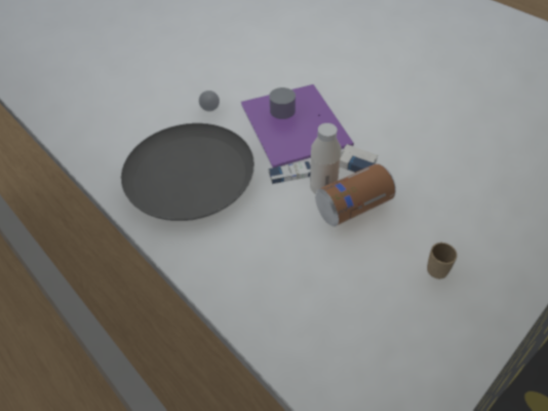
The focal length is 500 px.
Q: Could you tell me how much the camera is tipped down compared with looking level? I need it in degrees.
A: 51°.
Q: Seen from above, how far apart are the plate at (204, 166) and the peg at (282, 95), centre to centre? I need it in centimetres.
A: 24 centimetres.
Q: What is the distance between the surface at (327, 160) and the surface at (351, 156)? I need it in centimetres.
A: 12 centimetres.
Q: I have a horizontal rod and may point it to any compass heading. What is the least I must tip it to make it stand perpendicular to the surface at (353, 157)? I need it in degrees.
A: 90°.
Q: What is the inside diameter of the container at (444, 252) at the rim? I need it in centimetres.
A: 3 centimetres.
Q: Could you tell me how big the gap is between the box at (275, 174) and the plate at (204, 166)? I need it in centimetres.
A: 3 centimetres.
